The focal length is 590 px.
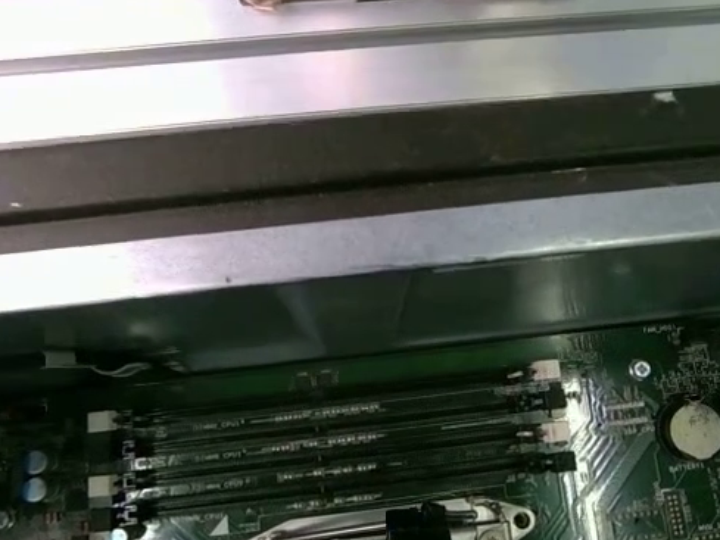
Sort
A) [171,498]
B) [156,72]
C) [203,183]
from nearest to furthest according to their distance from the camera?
[203,183]
[171,498]
[156,72]

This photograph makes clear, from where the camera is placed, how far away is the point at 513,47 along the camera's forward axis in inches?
10.65

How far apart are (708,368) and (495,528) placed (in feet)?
0.327

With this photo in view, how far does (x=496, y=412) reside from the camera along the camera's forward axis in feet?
0.663

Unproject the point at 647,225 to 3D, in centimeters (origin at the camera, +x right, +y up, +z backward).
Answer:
(3.3, 0.5, -6.6)

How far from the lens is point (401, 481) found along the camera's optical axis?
0.197 m

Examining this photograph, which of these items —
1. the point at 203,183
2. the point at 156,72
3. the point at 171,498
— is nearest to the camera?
the point at 203,183

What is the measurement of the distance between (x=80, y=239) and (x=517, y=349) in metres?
0.172

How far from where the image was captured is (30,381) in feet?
0.608

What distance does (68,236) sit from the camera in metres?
0.065

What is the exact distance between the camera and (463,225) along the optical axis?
66mm

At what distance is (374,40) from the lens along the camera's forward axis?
0.271 metres

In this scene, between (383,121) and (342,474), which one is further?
(342,474)

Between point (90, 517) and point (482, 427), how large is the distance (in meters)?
0.138

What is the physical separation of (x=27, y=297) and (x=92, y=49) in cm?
24.4

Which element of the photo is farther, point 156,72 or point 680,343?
point 156,72

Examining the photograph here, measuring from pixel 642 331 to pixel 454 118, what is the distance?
0.583 feet

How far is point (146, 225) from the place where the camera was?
6.6cm

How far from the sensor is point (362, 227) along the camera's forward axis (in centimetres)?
6.6

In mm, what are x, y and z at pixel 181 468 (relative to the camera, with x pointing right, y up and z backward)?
(-61, -68, -199)

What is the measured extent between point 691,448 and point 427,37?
20.3 cm

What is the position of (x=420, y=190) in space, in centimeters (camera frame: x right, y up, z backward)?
(0.7, 0.9, -6.7)

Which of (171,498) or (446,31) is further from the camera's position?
(446,31)
